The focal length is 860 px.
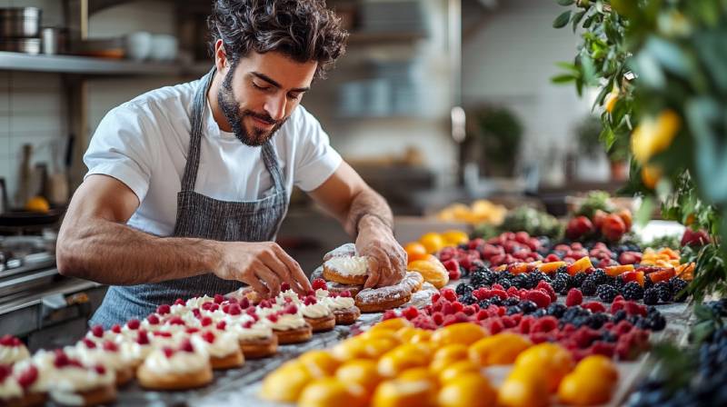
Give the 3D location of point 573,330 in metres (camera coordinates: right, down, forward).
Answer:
(0.57, 0.34, 2.31)

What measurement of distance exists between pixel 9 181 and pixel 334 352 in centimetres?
338

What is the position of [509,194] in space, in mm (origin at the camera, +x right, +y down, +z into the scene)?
(1446, -86, 8531)

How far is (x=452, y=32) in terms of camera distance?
25.8 feet

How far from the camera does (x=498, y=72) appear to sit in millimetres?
10812

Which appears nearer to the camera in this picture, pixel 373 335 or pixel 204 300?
pixel 373 335

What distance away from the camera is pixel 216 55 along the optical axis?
11.0 feet

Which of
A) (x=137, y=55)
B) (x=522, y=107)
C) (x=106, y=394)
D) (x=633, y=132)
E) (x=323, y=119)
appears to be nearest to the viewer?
(x=106, y=394)

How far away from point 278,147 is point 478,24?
7.49 meters

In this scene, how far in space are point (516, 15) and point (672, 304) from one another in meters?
8.34

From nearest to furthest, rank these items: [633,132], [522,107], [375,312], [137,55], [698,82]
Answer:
1. [698,82]
2. [633,132]
3. [375,312]
4. [137,55]
5. [522,107]

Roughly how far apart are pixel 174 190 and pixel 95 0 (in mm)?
2581

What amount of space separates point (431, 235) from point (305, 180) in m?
0.67

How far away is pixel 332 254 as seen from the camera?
129 inches

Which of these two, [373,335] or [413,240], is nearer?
[373,335]

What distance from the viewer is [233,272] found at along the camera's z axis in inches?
105

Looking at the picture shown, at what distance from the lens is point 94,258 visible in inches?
109

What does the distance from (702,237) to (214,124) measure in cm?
188

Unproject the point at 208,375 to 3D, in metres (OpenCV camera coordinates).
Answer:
(-0.37, 0.42, 2.08)

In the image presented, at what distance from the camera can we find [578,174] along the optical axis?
10.0 meters

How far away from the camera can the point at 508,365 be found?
2.13 metres

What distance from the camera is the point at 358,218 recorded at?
12.2 feet

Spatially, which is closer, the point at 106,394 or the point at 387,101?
the point at 106,394
